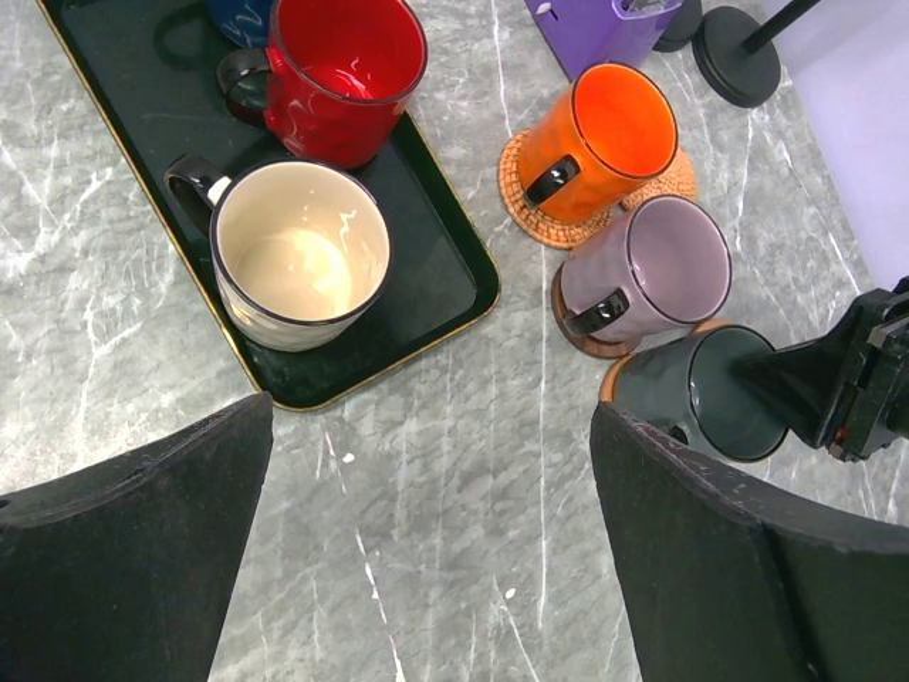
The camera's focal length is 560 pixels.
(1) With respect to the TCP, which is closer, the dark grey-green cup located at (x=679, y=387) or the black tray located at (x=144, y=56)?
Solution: The dark grey-green cup.
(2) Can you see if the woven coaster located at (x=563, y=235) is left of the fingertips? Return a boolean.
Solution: False
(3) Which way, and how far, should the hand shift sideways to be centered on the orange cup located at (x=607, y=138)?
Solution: 4.8 in right.
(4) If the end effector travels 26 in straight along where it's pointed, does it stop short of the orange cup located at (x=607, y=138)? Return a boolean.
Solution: False
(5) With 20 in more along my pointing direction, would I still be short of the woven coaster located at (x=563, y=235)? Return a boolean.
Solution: False
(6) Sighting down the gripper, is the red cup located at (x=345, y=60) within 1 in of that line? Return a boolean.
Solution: False
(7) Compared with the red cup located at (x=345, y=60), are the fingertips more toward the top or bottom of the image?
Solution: Bottom.
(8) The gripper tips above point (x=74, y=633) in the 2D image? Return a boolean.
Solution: True.
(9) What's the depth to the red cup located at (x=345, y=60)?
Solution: Roughly 14.5 in.
